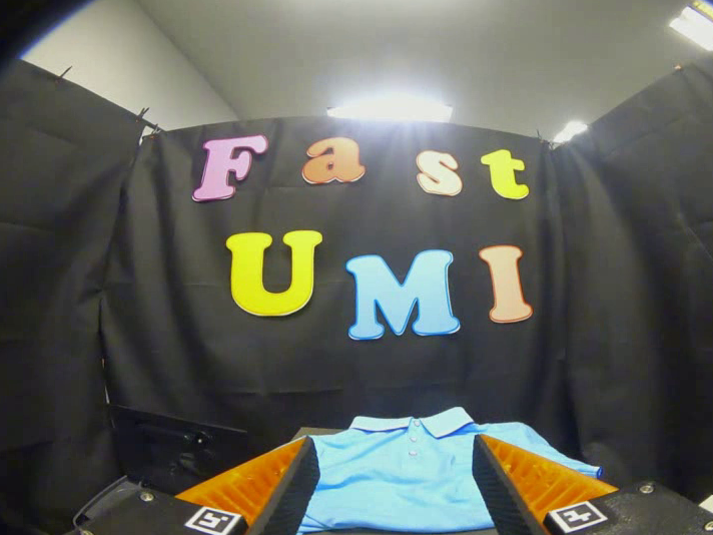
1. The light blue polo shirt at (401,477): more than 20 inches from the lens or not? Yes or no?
no
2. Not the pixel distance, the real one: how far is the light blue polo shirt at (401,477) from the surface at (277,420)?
approximately 30.0 inches
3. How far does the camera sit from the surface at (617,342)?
approximately 27.0 inches
